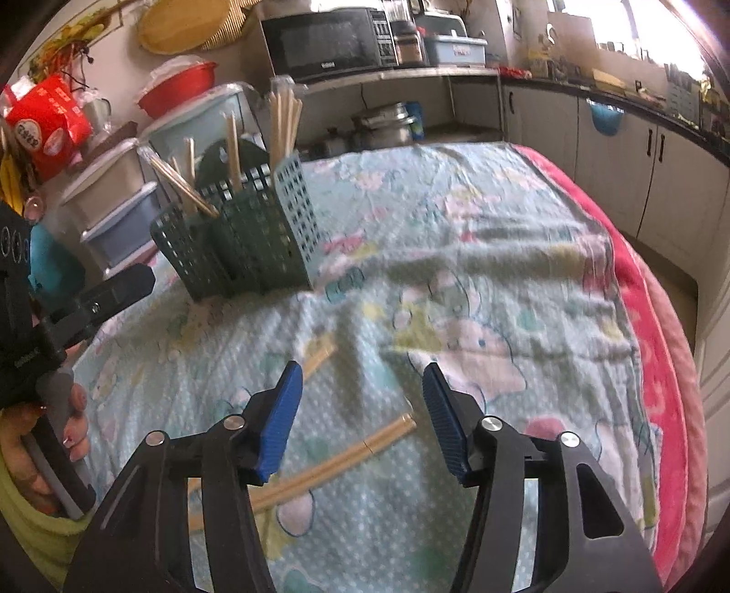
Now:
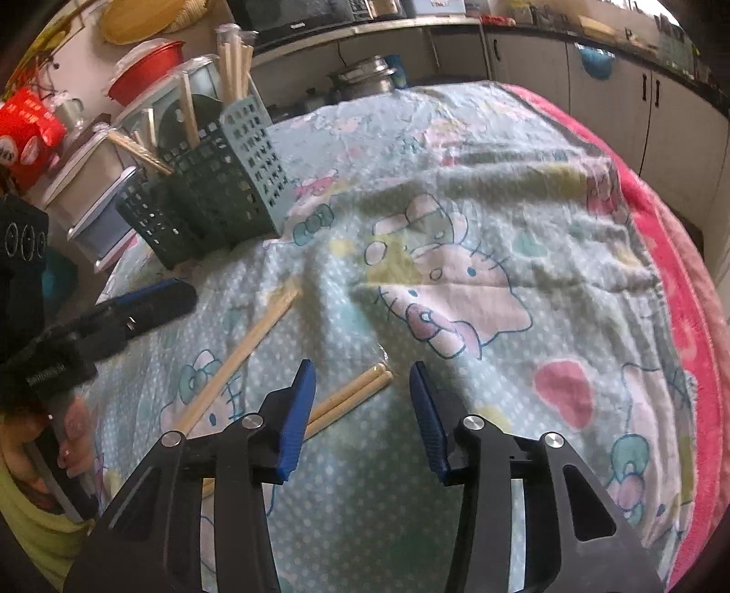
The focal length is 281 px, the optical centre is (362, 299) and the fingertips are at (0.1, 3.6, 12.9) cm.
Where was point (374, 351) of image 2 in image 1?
[401, 404]
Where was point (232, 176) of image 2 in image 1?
[275, 229]
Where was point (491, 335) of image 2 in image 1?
[494, 396]
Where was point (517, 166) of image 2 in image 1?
[527, 246]
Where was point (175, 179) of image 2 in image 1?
[219, 222]
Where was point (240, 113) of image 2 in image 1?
[287, 170]
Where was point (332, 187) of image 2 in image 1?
[361, 248]
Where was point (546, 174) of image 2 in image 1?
[551, 256]
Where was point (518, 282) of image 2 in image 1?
[518, 353]
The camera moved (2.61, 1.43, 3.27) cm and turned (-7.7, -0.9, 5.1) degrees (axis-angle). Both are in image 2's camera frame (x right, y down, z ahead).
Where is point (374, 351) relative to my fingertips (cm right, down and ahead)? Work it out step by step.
Same point in image 1: (401, 404)
Lens distortion: too large to triangulate
Estimated depth ≈ 14.1 cm
Right of the camera = (x − centre x) × depth / focal length = (374 − 362) × 14.1 / 281 = 0.6 cm
Down from the camera = (y − centre y) × depth / focal length = (351 − 299) × 14.1 / 281 = 2.6 cm
From the fingertips = (right, down, depth) − fingertips = (0.6, 2.6, 14.1) − (0.1, 3.6, 12.9) = (0.5, -1.0, 1.2) cm
Between the fingers? maybe
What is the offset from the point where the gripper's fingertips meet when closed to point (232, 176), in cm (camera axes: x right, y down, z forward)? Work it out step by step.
Same point in image 1: (275, 229)
Lens distortion: too large to triangulate
Estimated depth ≈ 19.1 cm
Right of the camera ≈ -10.3 cm
Down from the camera ≈ -9.8 cm
From the fingertips = (right, down, depth) − fingertips = (-10.3, -9.8, 19.1) − (0.1, 3.6, 12.9) = (-10.4, -13.4, 6.2) cm
Between the fingers? no
